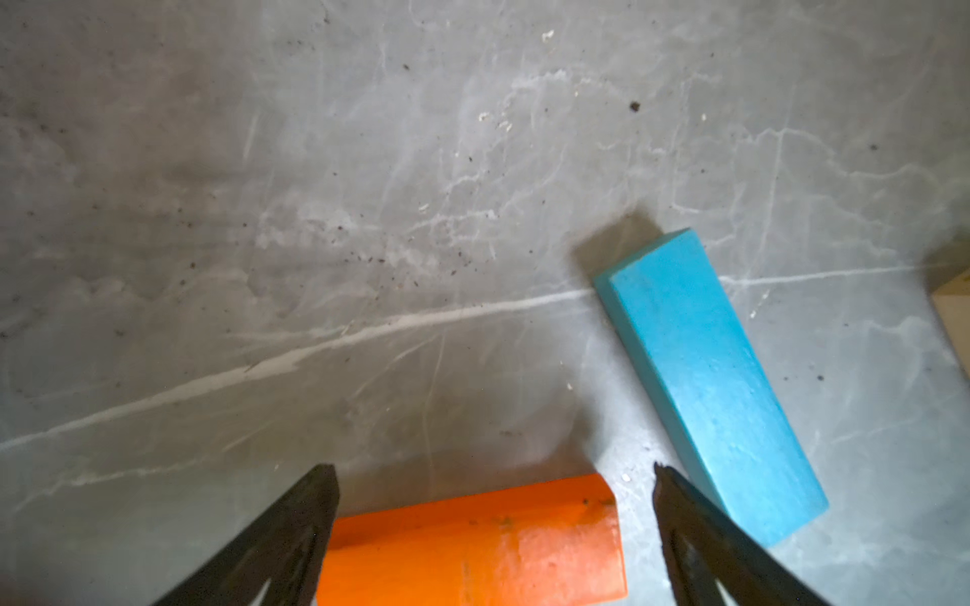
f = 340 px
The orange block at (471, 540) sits 17 millimeters from the gripper's fingertips.
